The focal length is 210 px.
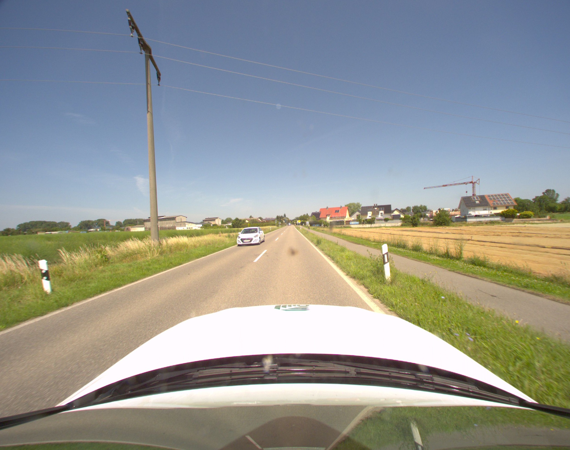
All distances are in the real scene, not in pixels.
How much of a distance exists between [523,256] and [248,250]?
14689 millimetres

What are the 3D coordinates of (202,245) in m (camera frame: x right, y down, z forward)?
(-6.55, 1.63, 16.21)

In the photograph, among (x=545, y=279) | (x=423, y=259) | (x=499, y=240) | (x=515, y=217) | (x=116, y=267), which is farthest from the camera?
(x=515, y=217)

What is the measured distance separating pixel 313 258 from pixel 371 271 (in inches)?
154

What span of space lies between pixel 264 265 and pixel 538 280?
845 centimetres

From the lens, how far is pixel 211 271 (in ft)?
24.1

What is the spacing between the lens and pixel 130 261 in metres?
10.1

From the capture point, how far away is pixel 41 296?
4819mm

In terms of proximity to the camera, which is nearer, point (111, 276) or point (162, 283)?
point (162, 283)

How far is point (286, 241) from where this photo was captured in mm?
19063

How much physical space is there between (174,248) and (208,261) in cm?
446

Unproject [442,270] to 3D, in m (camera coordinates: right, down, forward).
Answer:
(5.93, 1.78, 8.23)

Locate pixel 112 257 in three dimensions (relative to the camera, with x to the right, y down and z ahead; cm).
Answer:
(-855, 160, 1032)

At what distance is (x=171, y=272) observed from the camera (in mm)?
7574

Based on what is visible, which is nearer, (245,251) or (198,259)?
(198,259)

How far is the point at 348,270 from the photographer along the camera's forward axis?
6491mm

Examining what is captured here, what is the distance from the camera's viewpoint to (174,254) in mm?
11960

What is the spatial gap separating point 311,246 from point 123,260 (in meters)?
10.3

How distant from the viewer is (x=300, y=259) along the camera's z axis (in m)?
9.12

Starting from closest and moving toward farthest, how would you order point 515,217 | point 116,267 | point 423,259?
point 116,267 → point 423,259 → point 515,217

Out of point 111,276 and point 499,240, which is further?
point 499,240

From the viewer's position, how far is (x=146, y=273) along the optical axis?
23.9ft

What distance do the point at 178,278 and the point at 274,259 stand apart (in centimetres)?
382
